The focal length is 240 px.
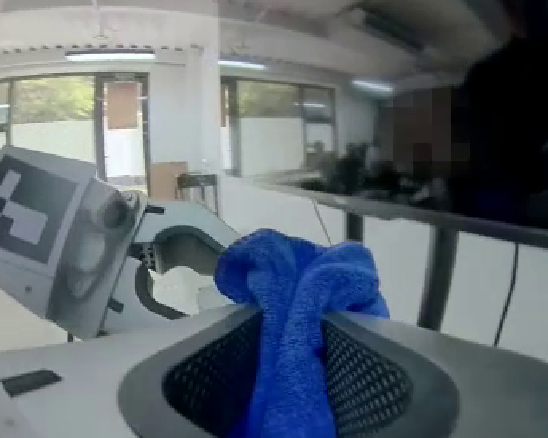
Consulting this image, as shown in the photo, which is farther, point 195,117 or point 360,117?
point 195,117

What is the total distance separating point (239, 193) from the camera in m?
2.335

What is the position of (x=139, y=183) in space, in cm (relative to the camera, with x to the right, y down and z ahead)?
(-227.5, -54.0, 378.8)

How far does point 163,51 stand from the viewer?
316.1 cm

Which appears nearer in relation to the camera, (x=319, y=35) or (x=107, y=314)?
(x=107, y=314)

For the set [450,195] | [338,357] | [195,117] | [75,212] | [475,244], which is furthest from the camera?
[195,117]

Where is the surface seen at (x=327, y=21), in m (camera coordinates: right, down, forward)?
(0.074, -0.289, 0.277)

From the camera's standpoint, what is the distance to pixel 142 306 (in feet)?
0.457

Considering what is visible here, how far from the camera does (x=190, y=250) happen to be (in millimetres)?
185

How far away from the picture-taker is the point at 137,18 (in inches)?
82.43

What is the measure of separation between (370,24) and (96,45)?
4.054m

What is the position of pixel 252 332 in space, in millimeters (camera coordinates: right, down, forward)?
(-10, 50, 103)

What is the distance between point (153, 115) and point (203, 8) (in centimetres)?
196.5

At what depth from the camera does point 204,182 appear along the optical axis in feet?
9.379

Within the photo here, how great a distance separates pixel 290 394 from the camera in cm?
9.9

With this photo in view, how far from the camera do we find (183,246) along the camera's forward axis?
0.182m

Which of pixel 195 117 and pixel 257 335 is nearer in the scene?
pixel 257 335

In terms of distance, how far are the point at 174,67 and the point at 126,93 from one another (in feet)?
2.891

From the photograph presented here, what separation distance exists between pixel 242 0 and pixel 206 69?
3.024m

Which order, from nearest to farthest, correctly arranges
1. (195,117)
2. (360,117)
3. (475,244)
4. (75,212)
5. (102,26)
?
(75,212), (360,117), (475,244), (102,26), (195,117)

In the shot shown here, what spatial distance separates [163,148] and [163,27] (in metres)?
1.834

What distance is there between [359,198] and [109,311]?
0.284 meters

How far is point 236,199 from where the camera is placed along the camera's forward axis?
245.7cm
